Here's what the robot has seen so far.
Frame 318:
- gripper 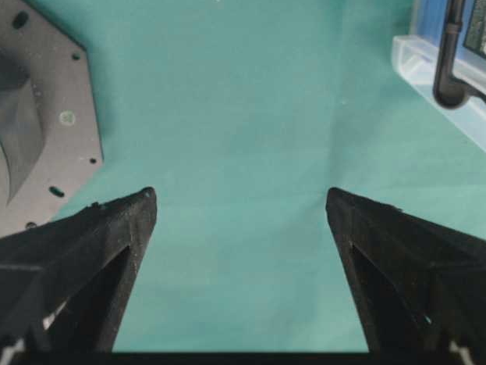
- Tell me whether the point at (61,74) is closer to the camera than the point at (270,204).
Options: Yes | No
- Yes
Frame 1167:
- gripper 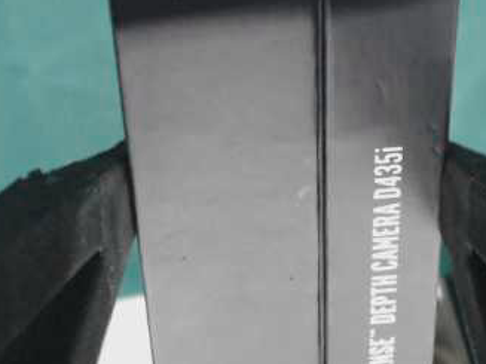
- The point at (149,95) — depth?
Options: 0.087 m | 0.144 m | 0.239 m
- 0.144 m
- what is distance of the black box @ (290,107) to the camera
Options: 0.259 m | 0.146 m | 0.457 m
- 0.146 m
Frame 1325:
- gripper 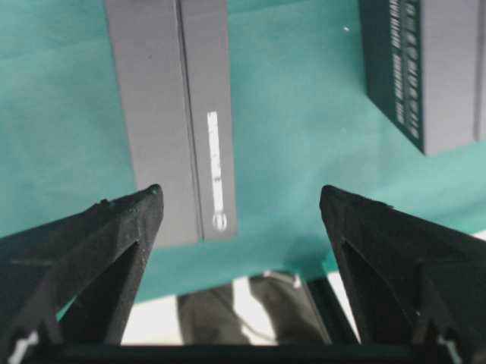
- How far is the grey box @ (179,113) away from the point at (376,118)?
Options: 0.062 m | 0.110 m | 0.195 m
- 0.195 m
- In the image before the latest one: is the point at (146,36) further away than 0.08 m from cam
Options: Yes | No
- Yes
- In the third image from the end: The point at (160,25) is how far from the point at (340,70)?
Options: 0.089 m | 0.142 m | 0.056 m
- 0.142 m
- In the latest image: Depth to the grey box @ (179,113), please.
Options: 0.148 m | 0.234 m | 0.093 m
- 0.234 m
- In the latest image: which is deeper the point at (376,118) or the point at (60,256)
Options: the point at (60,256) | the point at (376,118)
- the point at (376,118)
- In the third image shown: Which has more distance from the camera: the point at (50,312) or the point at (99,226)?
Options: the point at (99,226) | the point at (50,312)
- the point at (99,226)
